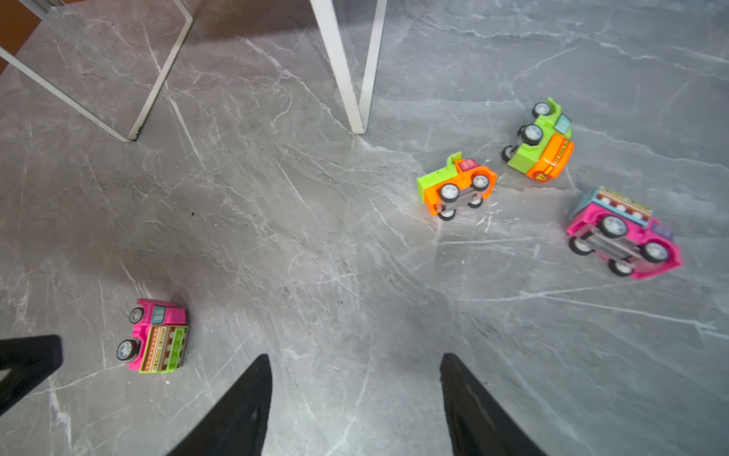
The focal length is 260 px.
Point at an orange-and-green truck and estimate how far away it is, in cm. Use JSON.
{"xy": [540, 154], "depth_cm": 17.9}
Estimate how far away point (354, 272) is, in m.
0.20
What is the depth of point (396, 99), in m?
0.25
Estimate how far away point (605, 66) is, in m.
0.22
